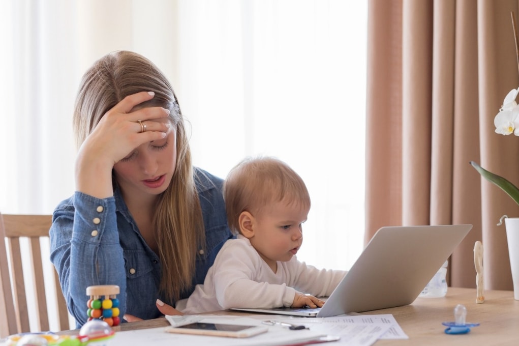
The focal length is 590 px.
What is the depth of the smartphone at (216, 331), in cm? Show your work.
Opposite edges: (168, 328), (265, 332)
Actual span across the view: about 14.1 cm
Span in the image = sqrt((265 - 168)^2 + (332 - 328)^2) = 97 px
Distance = focal length * actual span / span in the image = 590 * 14.1 / 97 = 85.8 cm
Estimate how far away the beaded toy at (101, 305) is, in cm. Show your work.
Opposite edges: (110, 285), (110, 326)
Actual span across the view: about 6.4 cm
Span in the image = 326 - 285 = 41 px
Distance = focal length * actual span / span in the image = 590 * 6.4 / 41 = 92.1 cm
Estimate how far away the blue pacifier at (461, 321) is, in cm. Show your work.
Opposite edges: (444, 330), (466, 312)
Actual span across the view: about 4.4 cm
Span in the image = sqrt((466 - 444)^2 + (330 - 312)^2) = 28 px
Distance = focal length * actual span / span in the image = 590 * 4.4 / 28 = 92.7 cm
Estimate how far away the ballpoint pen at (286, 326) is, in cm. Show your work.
Opposite edges: (262, 322), (309, 329)
Actual span across the view: about 7.3 cm
Span in the image = sqrt((309 - 262)^2 + (329 - 322)^2) = 48 px
Distance = focal length * actual span / span in the image = 590 * 7.3 / 48 = 89.7 cm
